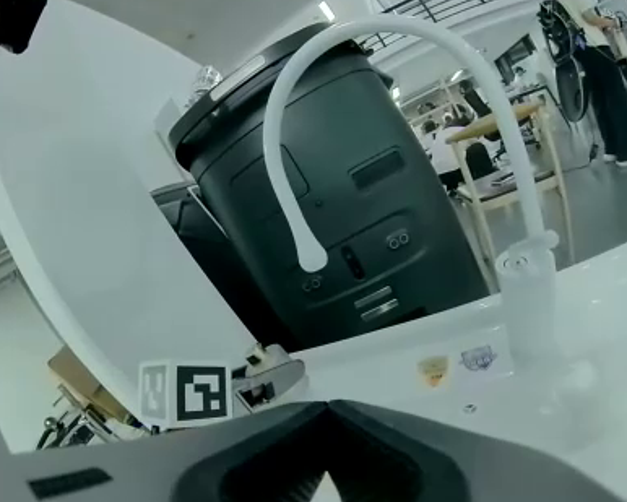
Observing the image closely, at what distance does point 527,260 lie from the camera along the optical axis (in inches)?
6.60

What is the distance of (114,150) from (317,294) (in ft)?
1.726

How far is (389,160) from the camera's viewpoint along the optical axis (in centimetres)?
48.9

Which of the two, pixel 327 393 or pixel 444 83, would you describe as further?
pixel 444 83

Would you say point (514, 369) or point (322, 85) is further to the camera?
point (322, 85)

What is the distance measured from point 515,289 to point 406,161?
383 millimetres

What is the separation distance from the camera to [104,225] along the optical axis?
0.327 meters

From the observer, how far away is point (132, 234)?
0.363 metres

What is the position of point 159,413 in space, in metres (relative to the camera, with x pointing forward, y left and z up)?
(0.195, 0.159, -0.159)

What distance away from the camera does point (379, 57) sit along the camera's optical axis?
417.7 cm

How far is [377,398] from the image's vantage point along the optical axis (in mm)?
263

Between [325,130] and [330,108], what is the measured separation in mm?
49

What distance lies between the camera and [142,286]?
0.343 metres

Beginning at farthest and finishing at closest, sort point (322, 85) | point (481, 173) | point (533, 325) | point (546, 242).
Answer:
point (481, 173) → point (322, 85) → point (533, 325) → point (546, 242)

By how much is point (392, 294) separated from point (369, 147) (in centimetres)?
33.4

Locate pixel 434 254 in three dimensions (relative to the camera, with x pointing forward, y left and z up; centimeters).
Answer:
(52.6, -27.7, -0.3)

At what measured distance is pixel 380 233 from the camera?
20.63 inches

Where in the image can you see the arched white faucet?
(408, 26)
